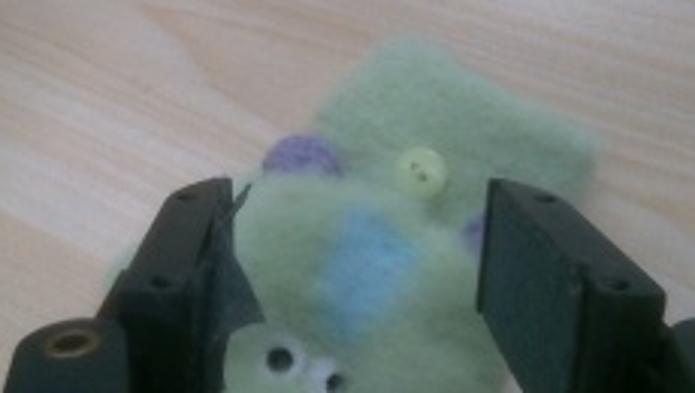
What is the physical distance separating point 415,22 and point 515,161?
54mm

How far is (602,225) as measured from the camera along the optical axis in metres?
0.14

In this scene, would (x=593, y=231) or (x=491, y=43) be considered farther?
(x=491, y=43)

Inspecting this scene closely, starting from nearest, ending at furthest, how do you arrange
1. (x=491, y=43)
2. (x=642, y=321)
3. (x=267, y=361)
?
(x=642, y=321) < (x=267, y=361) < (x=491, y=43)

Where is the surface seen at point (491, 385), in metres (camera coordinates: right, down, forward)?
(0.025, 0.034, 0.121)

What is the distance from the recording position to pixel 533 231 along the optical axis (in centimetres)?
8.6

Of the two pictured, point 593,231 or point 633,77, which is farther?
point 633,77

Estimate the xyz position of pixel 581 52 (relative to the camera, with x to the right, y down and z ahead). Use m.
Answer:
(0.057, -0.035, 0.165)

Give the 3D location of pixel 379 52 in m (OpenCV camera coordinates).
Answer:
(0.007, -0.035, 0.162)

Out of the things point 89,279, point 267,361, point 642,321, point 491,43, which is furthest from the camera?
point 491,43

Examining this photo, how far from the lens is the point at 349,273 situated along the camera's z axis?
0.12 metres

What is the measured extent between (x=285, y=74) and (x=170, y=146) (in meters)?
0.04

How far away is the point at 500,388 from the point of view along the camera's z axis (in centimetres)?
12.2

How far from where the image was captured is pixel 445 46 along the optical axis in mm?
168

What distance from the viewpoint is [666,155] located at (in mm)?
151

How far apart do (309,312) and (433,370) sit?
0.96 inches

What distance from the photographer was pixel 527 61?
165 millimetres

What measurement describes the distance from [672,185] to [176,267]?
0.12 m

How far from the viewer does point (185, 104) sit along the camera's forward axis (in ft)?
0.54

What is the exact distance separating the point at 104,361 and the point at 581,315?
0.164ft

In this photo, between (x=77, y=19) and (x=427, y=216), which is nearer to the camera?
(x=427, y=216)

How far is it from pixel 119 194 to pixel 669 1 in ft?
0.47

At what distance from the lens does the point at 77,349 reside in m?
0.07
